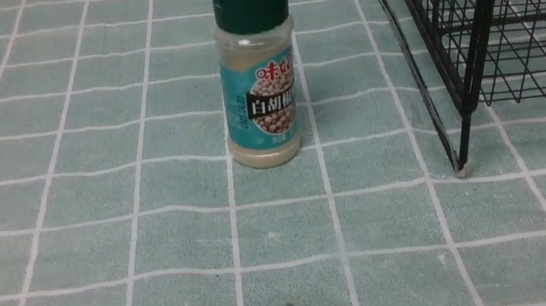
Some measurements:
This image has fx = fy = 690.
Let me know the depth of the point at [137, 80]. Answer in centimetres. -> roughly 42.5 cm
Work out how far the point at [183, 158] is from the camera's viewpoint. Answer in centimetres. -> roughly 36.3 cm
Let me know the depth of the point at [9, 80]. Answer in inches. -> roughly 17.1 in
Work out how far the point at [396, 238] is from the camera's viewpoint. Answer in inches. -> roughly 12.2 in
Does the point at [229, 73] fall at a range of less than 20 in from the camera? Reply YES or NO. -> YES
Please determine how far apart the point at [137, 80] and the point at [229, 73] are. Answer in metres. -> roughly 0.114 m
